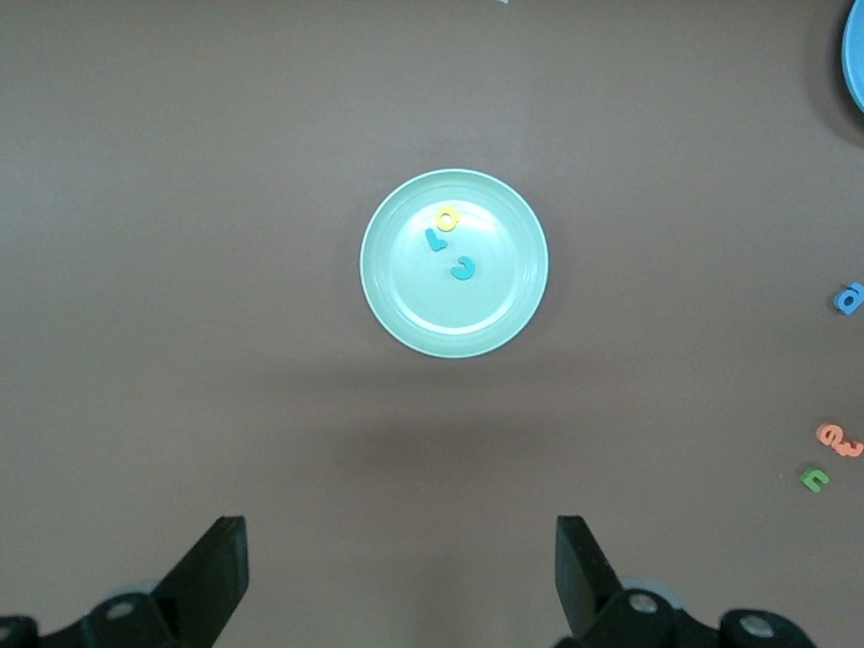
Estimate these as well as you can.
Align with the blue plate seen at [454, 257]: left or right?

Right.

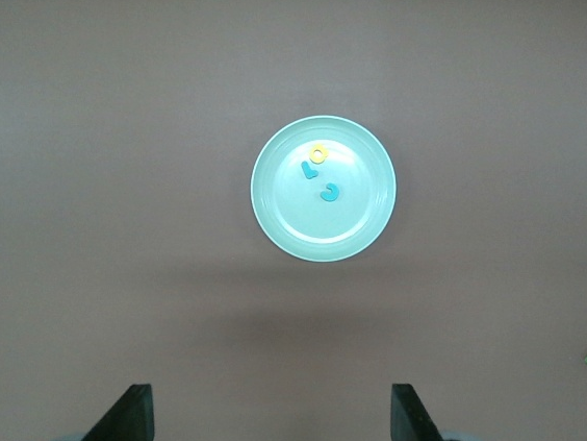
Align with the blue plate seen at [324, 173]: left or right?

Right.

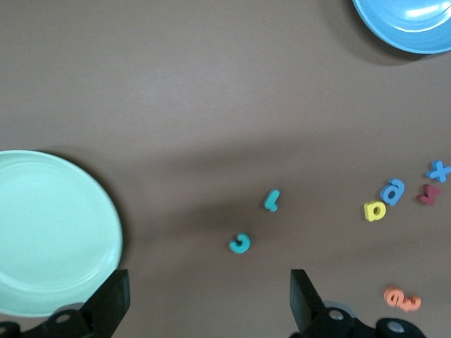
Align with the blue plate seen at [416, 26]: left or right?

Right.

